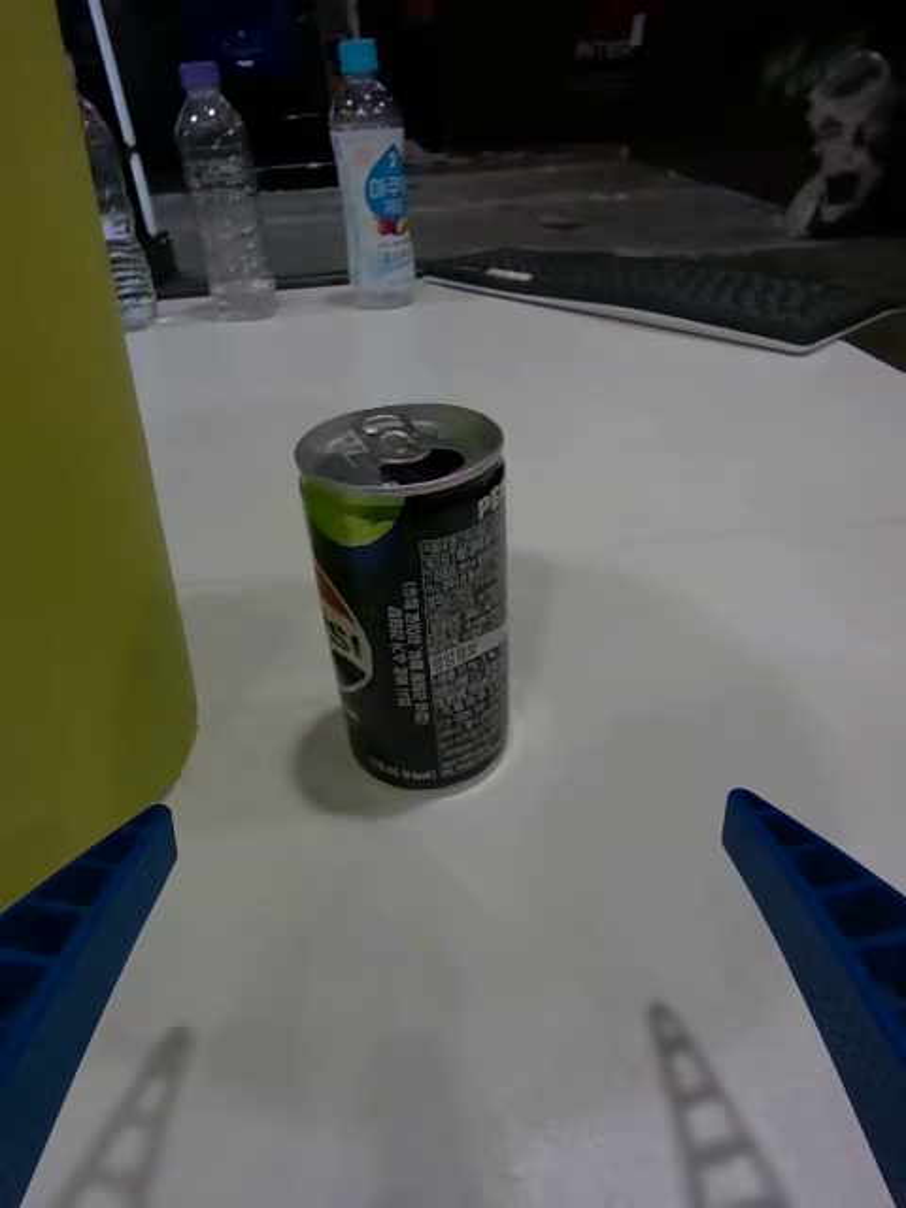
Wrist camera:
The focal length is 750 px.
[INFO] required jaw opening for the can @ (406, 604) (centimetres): 5.0
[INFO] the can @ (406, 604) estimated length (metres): 0.113
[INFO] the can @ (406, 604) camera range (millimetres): 184
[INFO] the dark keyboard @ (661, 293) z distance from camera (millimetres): 625
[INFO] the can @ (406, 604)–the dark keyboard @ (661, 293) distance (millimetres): 550
